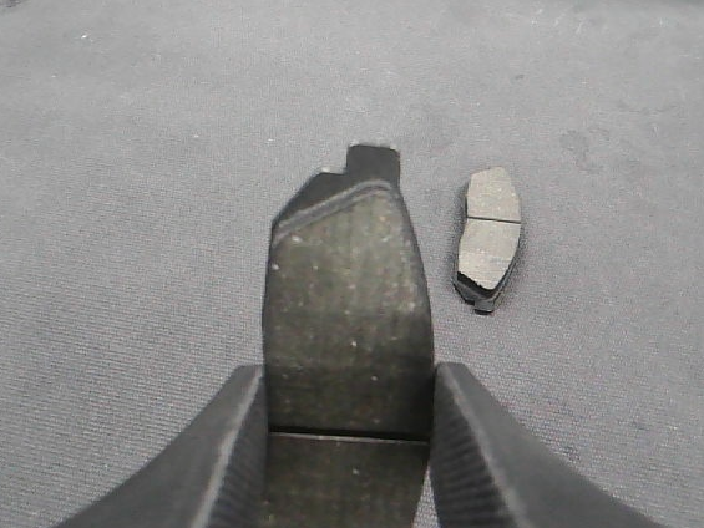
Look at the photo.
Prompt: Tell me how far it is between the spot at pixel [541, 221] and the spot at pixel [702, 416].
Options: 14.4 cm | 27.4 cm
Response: 14.4 cm

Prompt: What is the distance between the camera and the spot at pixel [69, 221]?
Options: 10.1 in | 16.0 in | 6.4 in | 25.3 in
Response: 16.0 in

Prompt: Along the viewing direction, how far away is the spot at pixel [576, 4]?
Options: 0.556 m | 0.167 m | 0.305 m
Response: 0.556 m

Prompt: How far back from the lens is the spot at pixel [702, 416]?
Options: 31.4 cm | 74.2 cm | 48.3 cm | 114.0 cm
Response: 31.4 cm

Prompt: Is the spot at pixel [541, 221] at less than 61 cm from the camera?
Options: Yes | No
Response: Yes

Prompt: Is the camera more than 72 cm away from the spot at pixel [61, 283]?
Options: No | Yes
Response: No

